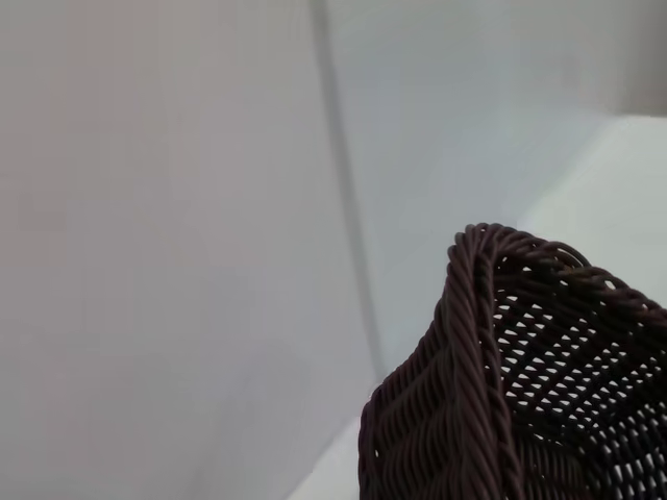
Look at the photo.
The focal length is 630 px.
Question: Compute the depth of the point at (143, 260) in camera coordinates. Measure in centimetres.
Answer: 34.8

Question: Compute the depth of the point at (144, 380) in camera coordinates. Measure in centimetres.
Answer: 37.8

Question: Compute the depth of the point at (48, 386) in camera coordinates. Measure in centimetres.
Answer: 33.2

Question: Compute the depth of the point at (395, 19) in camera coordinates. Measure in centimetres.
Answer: 42.9

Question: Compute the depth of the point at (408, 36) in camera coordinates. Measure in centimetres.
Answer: 44.5

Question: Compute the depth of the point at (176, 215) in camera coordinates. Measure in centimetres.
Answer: 35.4

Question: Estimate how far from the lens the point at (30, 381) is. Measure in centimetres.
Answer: 32.4

